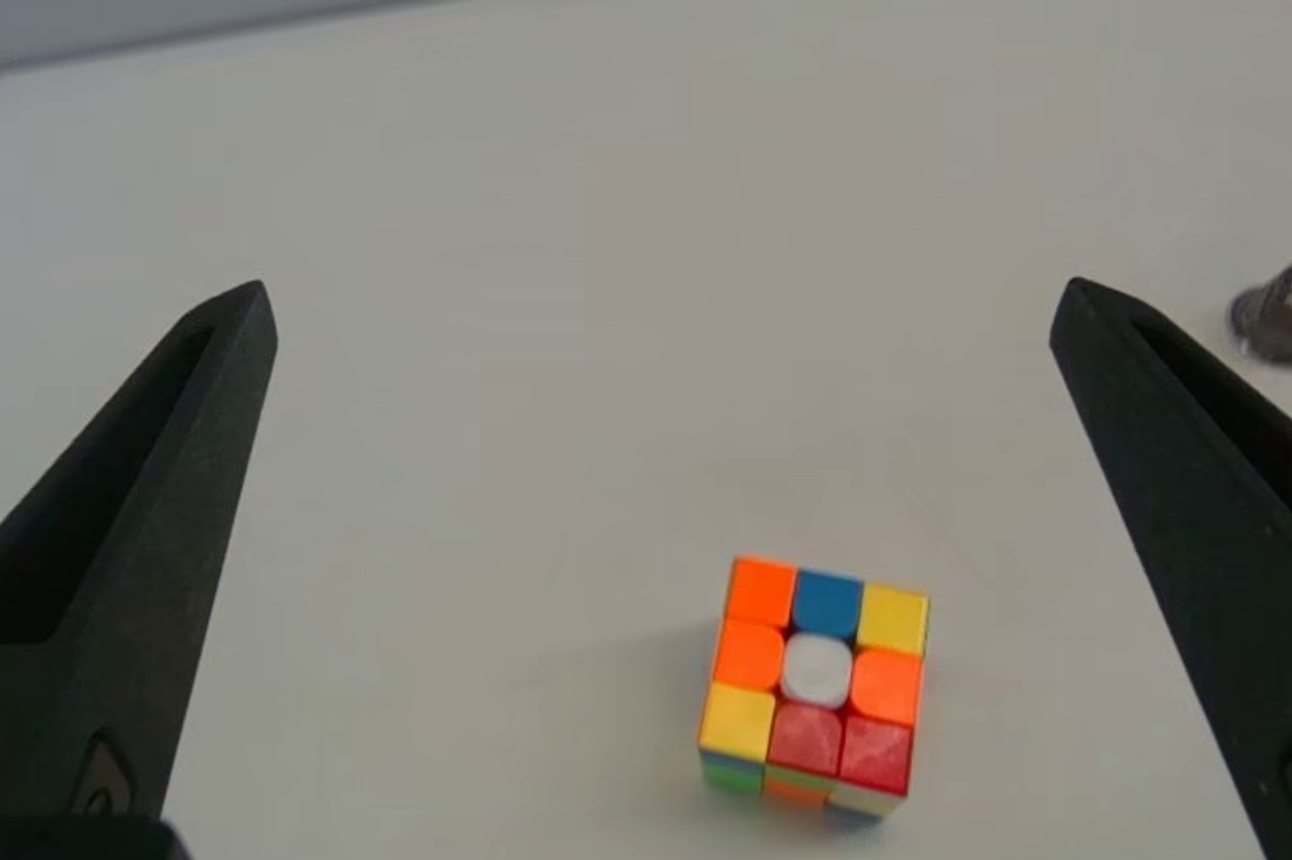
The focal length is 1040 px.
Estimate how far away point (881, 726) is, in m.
0.274
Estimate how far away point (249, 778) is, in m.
0.342
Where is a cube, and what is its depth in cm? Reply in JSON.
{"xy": [816, 689], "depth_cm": 28.0}
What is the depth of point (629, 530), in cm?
37.0
